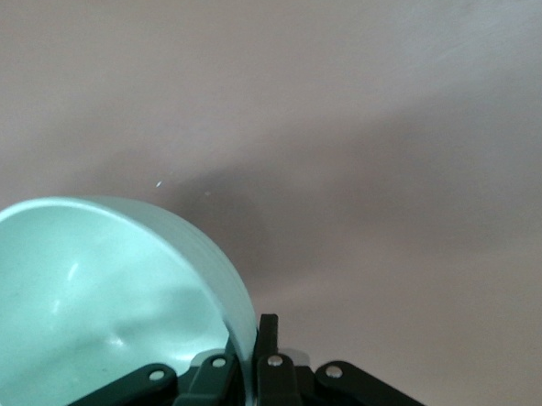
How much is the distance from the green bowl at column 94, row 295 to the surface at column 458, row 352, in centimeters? 32.7 centimeters
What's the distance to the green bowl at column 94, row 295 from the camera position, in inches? 7.5 inches
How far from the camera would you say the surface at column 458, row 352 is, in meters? 0.338 meters
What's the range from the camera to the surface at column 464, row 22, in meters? 0.260 meters
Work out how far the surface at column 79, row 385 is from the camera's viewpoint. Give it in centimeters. 18.2 centimeters
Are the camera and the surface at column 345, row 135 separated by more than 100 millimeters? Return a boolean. true
